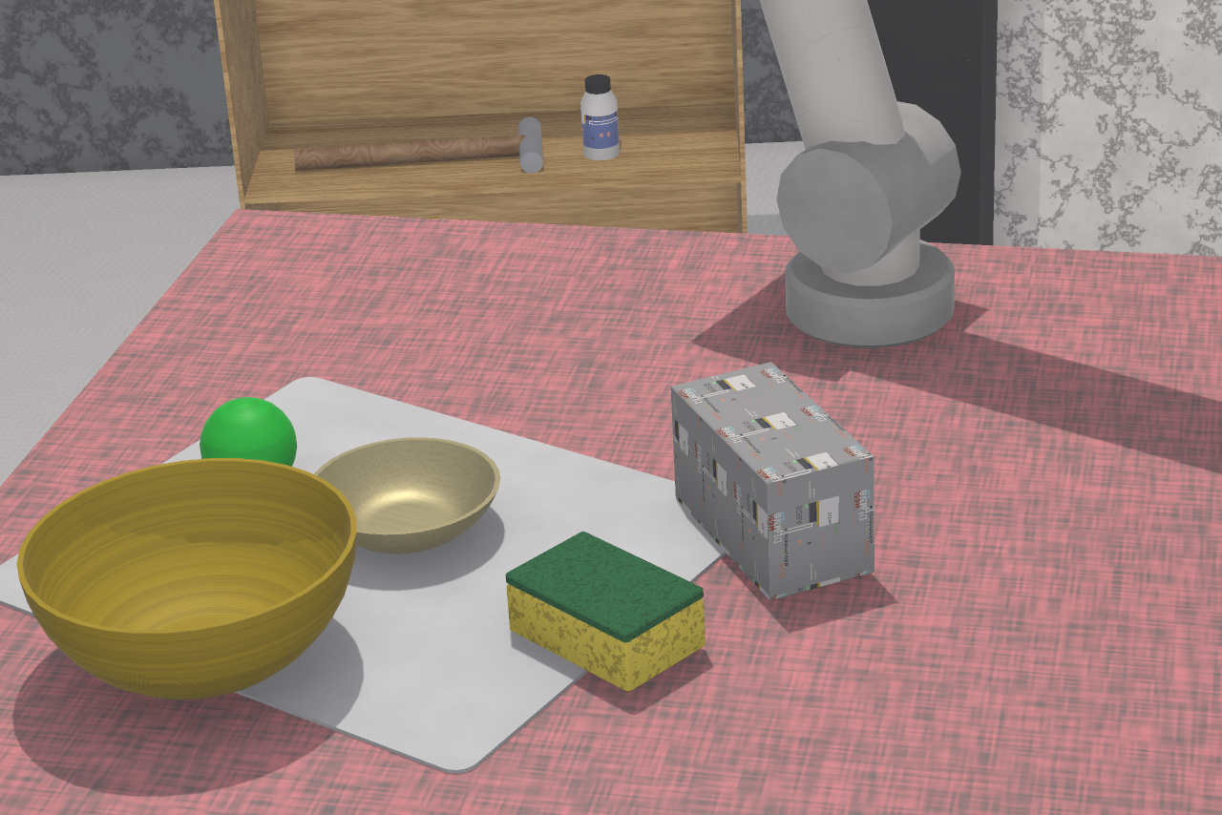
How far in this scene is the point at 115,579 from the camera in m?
1.44

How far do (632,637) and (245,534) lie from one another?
0.24 metres

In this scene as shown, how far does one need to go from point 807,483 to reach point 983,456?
0.20m

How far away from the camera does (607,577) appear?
138.9cm

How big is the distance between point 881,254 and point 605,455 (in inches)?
8.82

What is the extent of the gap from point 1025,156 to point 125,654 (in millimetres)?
2020

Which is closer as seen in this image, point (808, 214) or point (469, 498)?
point (469, 498)

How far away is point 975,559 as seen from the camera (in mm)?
1460

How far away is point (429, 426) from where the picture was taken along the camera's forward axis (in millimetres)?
1625

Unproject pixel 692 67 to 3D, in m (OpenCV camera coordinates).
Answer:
(0.100, -0.416, 3.227)

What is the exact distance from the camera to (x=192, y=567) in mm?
1454

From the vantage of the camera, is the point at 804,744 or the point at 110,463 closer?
the point at 804,744

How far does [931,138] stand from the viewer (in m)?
1.69

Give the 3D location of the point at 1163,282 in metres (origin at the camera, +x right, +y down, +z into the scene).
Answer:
(0.367, -0.083, 1.754)

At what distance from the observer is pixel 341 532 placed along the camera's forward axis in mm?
1410

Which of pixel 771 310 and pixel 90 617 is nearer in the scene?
pixel 90 617

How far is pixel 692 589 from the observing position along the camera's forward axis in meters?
1.38
